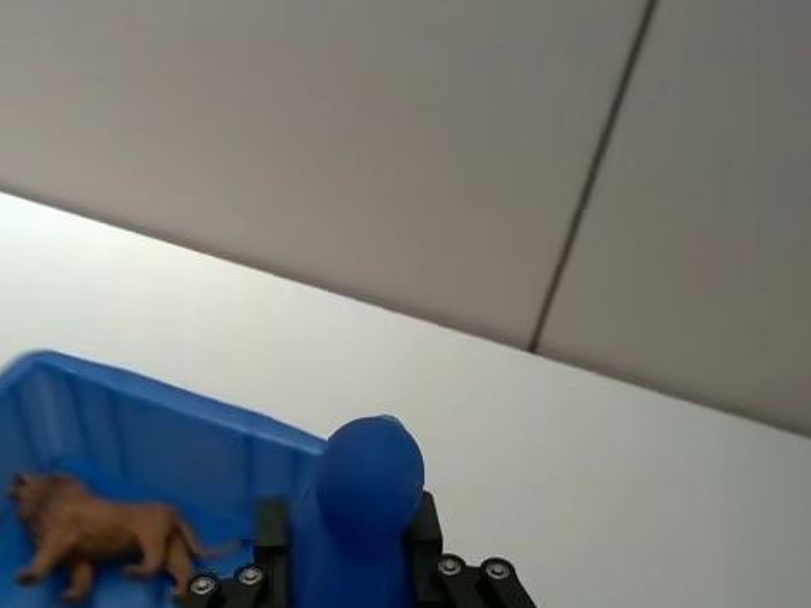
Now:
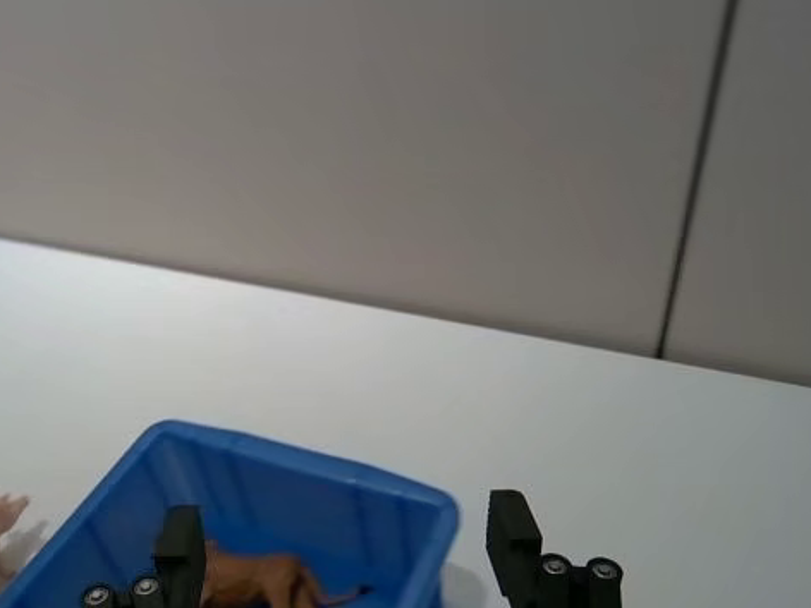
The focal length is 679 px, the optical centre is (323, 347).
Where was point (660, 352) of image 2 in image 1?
[534, 346]
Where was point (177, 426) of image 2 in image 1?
[56, 358]
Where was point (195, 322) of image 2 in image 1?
[69, 258]
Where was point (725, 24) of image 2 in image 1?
[636, 40]
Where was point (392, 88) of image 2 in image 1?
[316, 43]
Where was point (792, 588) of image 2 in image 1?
[631, 559]
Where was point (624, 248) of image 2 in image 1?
[514, 239]
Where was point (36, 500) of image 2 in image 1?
out of view
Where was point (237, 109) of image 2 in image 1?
[147, 36]
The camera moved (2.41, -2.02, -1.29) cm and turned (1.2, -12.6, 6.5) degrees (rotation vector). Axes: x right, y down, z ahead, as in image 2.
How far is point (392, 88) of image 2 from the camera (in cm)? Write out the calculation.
In image 1: (316, 43)
Lens distortion: small
Corrected for the turn = (316, 43) rotated by (-1.2, 12.6, -6.5) degrees = (432, 49)
Shift in x = 432 - 392 = 40 px
Pixels from centre = 432 - 323 = 109 px
Depth = (focal length * move right - pixels from centre * move ahead) / shift = (679 * 2.41 - 109 * (-1.29)) / 40 = (1636.39 - (-140.61)) / 40 = 1777 / 40 = 44.4 cm
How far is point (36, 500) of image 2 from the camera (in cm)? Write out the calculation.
In image 1: out of view, so can't triangulate
Depth by eye: about 45.3 cm
